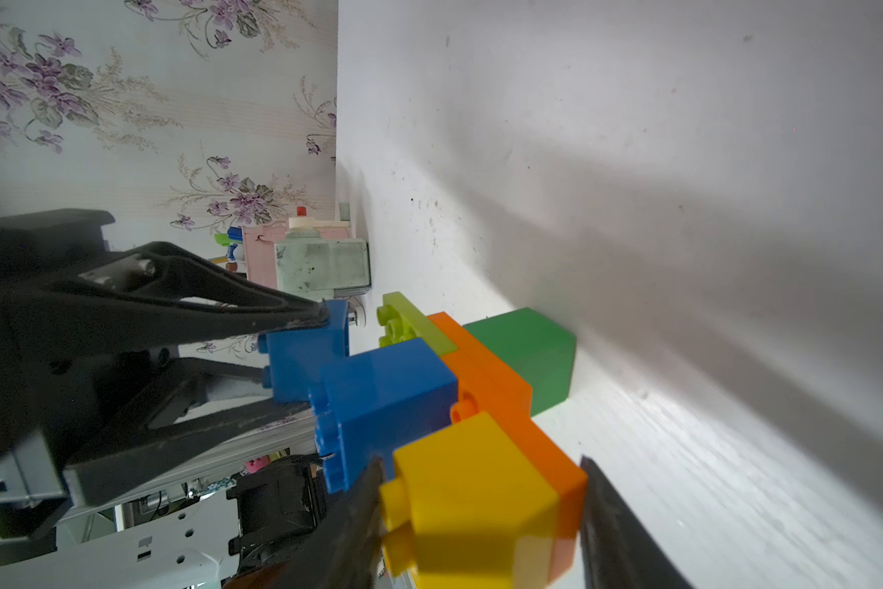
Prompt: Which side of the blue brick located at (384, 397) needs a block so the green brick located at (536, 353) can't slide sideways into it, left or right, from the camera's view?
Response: Right

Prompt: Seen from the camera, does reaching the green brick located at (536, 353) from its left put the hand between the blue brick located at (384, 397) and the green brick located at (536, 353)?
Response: Yes

